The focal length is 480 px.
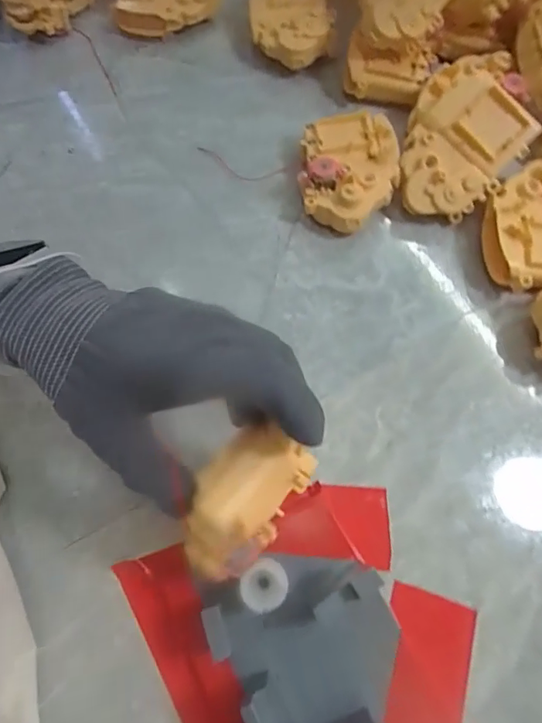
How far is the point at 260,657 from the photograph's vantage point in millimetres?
274

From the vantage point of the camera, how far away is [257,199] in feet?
1.25

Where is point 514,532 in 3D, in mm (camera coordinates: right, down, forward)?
(146, 102, 307)

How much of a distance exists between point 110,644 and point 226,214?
30.3 centimetres

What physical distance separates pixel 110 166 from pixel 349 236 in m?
0.21

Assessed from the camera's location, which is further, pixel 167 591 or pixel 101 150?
pixel 101 150

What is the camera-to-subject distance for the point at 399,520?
30.7 centimetres

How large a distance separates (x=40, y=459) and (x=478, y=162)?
1.218 ft

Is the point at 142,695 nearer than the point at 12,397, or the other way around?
the point at 142,695

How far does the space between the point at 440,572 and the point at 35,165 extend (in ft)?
1.39

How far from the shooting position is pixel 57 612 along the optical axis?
288mm

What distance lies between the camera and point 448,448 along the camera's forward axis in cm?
32.3

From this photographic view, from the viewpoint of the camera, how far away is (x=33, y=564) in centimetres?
29.6

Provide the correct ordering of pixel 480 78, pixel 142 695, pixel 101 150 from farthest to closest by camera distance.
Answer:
1. pixel 101 150
2. pixel 480 78
3. pixel 142 695

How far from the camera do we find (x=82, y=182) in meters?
0.38

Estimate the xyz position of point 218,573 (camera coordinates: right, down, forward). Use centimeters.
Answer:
(-2.6, 10.2, 23.8)

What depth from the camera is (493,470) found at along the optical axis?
1.045ft

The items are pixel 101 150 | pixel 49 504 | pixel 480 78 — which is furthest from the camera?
pixel 101 150

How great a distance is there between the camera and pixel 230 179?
39.2 cm

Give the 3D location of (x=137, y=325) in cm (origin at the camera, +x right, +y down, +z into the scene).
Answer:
(-5.6, -1.5, 19.4)

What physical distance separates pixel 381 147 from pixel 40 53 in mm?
355

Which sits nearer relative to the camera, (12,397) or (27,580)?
(27,580)

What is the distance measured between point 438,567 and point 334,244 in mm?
231
